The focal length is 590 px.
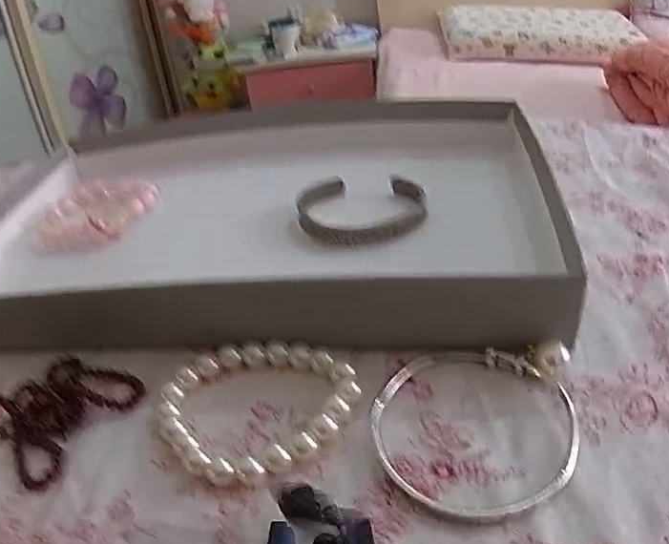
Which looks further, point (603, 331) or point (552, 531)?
point (603, 331)

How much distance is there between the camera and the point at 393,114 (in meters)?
0.377

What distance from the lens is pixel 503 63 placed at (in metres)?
1.605

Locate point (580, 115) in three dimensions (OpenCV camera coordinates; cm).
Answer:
(56.6, -38.5, 126.5)

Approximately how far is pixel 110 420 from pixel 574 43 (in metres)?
1.766

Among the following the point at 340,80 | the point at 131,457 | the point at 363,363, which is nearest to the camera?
the point at 131,457

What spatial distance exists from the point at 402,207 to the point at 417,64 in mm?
1491

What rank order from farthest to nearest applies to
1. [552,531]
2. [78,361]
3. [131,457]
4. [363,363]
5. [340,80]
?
[340,80]
[78,361]
[363,363]
[131,457]
[552,531]

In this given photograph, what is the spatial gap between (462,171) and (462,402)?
0.184 metres

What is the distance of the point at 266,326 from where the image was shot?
22.1cm

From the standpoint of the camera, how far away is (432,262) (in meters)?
0.267

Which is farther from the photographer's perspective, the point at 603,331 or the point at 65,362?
the point at 65,362

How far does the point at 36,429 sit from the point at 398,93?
54.85 inches

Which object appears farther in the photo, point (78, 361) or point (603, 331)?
point (78, 361)

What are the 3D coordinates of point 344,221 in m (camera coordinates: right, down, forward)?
(0.005, -0.026, 0.306)

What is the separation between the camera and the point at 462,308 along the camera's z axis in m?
0.203

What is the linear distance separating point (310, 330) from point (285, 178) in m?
0.162

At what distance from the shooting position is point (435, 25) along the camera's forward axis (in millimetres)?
2013

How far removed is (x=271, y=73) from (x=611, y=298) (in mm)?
1851

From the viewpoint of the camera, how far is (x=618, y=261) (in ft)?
0.846

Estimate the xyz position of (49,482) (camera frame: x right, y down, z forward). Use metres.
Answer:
(-0.103, 0.072, 0.184)

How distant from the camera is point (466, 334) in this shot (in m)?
0.210

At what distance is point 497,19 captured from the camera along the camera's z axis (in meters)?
1.736
